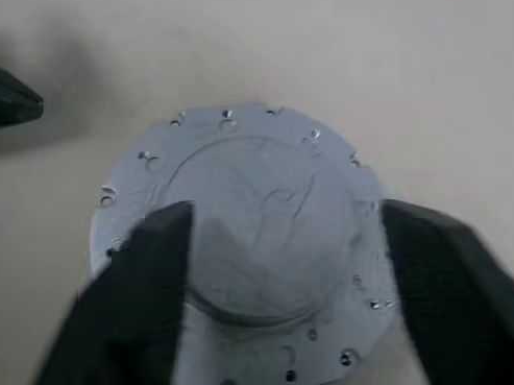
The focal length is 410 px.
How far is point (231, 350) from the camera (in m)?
0.105
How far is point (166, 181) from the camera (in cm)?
12.7
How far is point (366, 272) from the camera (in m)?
0.113
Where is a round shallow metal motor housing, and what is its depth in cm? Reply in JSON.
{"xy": [292, 298], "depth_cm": 10.8}
